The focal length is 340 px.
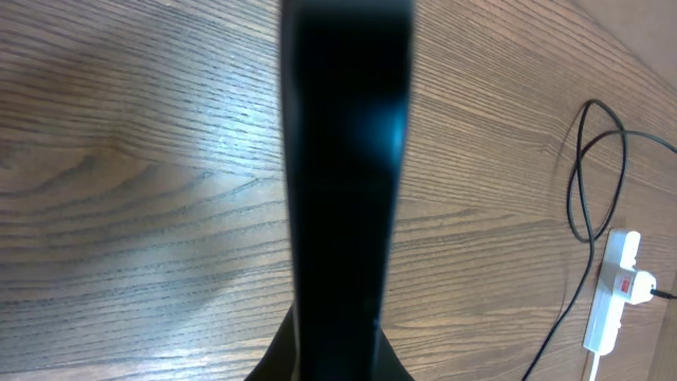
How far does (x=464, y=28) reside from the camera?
314mm

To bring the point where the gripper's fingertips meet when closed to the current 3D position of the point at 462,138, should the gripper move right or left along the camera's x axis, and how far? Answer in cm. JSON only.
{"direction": "right", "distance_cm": 12.1}

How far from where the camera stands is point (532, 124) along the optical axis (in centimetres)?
39.2

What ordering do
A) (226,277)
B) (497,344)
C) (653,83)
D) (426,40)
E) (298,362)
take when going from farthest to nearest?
(653,83) → (497,344) → (426,40) → (226,277) → (298,362)

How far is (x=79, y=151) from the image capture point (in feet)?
0.600

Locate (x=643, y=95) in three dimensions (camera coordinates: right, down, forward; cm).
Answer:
(47.7, -14.9, 53.3)

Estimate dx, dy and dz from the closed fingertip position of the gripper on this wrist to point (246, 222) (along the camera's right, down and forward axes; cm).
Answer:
(-6.3, -1.2, 14.2)

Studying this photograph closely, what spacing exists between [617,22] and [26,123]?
0.599m

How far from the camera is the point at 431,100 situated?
306mm

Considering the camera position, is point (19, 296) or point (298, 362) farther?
point (19, 296)

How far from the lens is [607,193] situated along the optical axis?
20.65 inches

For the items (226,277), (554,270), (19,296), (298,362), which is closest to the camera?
(298,362)

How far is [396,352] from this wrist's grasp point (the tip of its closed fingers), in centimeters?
3.4

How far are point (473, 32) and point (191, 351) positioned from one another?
354 millimetres

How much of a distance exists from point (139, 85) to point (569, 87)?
1.520 ft

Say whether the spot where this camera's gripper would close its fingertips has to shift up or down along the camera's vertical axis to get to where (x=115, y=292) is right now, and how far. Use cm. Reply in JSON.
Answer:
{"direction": "down", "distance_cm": 2.7}

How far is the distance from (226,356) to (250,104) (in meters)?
0.178

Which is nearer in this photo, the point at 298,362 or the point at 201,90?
the point at 298,362

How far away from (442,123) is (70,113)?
0.906ft

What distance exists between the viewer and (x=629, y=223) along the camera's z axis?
586 mm

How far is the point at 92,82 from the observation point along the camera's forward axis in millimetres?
181

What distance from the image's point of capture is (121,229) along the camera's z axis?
199 mm

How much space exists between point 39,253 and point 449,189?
0.311m

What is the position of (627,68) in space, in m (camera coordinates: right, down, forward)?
(0.416, -0.177, 0.491)

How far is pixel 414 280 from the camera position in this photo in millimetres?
332

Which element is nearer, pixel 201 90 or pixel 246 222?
pixel 201 90

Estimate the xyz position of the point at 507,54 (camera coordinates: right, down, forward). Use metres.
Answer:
(0.172, -0.140, 0.350)
